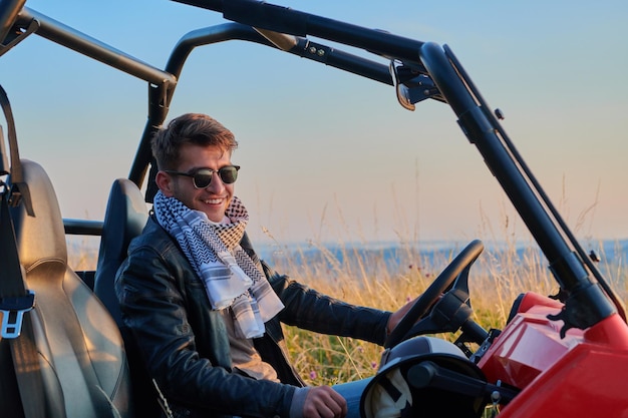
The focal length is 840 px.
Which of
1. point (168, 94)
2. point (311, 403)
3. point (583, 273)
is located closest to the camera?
point (583, 273)

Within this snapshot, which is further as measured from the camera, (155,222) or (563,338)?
(155,222)

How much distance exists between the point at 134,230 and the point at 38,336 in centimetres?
76

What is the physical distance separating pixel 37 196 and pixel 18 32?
1.54 ft

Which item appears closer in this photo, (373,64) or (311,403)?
(311,403)

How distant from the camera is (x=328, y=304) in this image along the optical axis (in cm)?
323

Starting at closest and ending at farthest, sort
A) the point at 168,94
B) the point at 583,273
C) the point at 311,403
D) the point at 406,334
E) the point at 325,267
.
the point at 583,273
the point at 311,403
the point at 406,334
the point at 168,94
the point at 325,267

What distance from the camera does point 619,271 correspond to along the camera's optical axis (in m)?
5.71

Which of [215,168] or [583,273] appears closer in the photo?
[583,273]

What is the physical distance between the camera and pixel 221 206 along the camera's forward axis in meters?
2.86

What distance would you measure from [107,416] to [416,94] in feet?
4.01

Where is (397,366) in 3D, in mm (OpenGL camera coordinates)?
(202, -381, -2033)

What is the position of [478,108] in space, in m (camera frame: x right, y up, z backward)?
(0.36, 0.22, -1.85)

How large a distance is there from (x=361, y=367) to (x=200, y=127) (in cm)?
269

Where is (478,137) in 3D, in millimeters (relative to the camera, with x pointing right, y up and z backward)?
(356, 155, -1829)

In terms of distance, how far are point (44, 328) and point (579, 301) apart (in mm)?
1396

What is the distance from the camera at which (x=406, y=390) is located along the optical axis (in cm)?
203

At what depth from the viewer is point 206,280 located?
8.71ft

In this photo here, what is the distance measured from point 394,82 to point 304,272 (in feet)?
15.0

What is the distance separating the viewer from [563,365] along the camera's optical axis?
5.74 feet

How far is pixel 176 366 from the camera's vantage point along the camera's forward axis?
243 centimetres

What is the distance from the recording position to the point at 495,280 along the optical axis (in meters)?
5.47

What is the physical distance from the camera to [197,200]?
111 inches
